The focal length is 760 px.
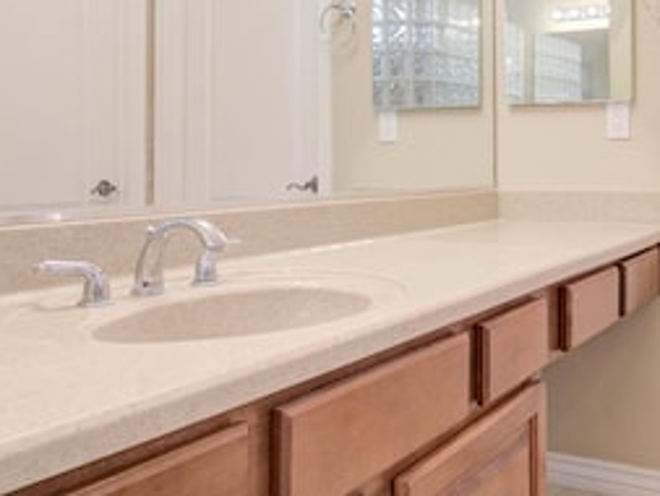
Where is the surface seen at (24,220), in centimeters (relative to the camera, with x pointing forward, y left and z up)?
(125, 44, 5)

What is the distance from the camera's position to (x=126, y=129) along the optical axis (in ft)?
4.59

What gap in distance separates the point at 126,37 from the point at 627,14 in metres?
1.36

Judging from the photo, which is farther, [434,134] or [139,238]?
[434,134]

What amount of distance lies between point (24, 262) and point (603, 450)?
1.67 metres

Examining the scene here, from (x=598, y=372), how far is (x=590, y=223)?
1.45ft

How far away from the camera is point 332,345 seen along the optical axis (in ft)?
2.82

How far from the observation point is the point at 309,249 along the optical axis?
1.67 m

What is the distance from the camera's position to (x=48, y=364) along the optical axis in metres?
0.83

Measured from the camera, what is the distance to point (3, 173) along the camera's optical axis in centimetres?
125

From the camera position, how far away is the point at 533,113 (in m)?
2.22

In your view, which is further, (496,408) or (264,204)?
(264,204)

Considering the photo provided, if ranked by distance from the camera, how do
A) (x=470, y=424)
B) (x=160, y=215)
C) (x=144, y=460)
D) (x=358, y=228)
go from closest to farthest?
(x=144, y=460) → (x=470, y=424) → (x=160, y=215) → (x=358, y=228)

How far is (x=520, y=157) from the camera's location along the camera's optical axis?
2.26 metres

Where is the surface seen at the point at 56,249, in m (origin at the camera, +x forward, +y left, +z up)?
(1.26, 0.40, 0.01)

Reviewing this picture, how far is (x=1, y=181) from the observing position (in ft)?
4.09

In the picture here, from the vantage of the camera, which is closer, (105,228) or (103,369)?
(103,369)

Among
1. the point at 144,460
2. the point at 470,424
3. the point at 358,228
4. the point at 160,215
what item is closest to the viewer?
the point at 144,460

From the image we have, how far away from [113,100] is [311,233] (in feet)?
1.63

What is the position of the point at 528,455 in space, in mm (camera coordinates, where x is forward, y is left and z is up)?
(1339, -355, -362)

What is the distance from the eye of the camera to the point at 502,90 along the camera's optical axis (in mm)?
2286

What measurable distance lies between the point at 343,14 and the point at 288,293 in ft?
2.70

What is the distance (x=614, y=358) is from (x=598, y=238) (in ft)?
1.78
